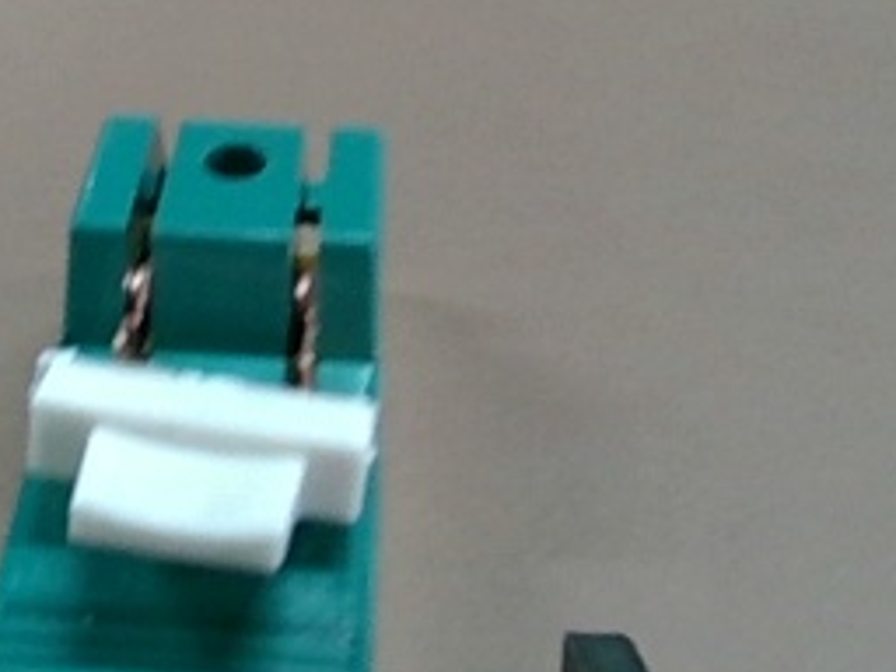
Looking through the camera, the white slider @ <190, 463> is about 15 cm away.
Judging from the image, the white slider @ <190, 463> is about 4 cm long.
